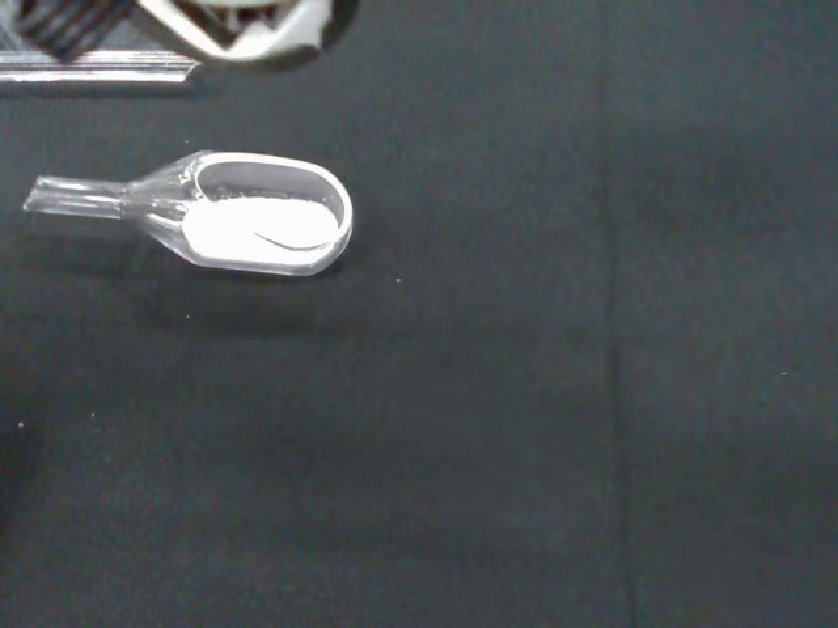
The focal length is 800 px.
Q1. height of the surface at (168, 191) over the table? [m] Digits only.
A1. 0.018

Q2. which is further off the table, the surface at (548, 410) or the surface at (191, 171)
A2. surface at (191, 171)

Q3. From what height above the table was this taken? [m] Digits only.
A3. 0.210

